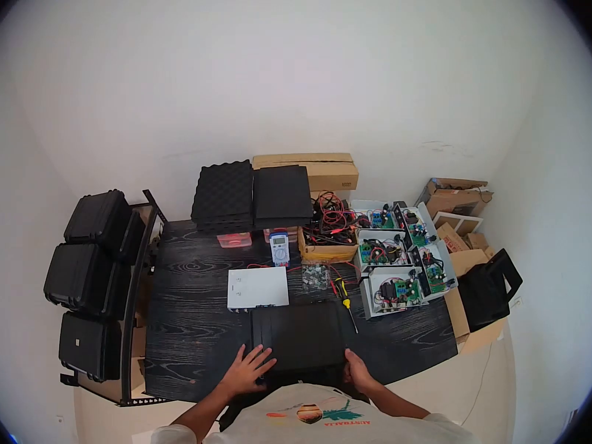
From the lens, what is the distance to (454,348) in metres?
0.652

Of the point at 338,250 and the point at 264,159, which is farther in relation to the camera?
the point at 264,159

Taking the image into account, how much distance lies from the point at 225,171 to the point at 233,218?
0.198 meters

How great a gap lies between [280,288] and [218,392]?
0.398 meters

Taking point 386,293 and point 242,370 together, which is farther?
point 386,293

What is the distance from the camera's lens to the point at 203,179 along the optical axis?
2.542 feet

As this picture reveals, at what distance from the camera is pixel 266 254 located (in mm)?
865

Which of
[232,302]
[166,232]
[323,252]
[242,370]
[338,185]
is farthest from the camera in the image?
[338,185]

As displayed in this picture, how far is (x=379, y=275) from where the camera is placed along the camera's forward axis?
29.54 inches

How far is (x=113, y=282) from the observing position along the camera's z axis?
58.5 cm

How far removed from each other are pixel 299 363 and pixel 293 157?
0.985 metres

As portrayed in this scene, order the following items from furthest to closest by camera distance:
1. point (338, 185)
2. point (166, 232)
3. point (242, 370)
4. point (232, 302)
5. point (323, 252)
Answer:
point (338, 185)
point (166, 232)
point (323, 252)
point (232, 302)
point (242, 370)

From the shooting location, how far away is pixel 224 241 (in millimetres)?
880

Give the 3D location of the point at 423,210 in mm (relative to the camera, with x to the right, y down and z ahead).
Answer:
(568, -52, 899)

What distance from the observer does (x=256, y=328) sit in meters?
0.596

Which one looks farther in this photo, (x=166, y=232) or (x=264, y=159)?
(x=264, y=159)

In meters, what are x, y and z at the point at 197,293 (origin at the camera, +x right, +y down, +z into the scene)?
(-0.370, 0.269, 0.767)

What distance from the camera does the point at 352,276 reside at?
2.714 feet

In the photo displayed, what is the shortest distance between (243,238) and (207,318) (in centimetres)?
34.0

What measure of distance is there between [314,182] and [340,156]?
0.827 feet

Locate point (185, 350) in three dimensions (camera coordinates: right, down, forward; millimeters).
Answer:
(-381, 454, 634)

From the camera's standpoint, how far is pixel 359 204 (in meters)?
0.922

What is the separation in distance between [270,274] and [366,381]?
18.75 inches
